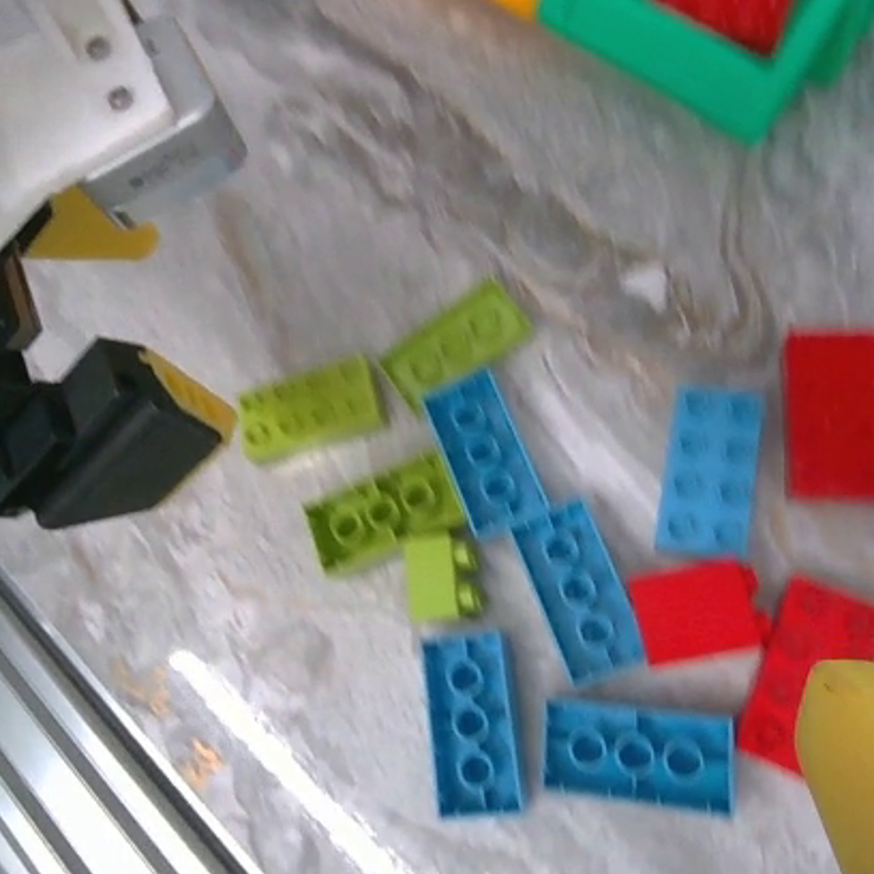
<question>From the camera's view, which side of the red rectangular plastic brick at (821,622) should I push, right or left, to slide it away from the small blue brick at (669,757)?</question>
<answer>Left.</answer>
<question>Scanning the photo bottom row first and moving up, which gets encountered earlier, the small blue brick at (669,757) or the red rectangular plastic brick at (821,622)?</question>
<answer>The small blue brick.</answer>
<question>Pulling the green open-top plastic bin at (594,5) toward the side edge of the photo it's farthest from: left or right?</question>
<answer>Left.</answer>
<question>In a Ken Burns effect going from the red rectangular plastic brick at (821,622) to the small blue brick at (669,757), does the view drift left or right?</question>
<answer>Left.</answer>
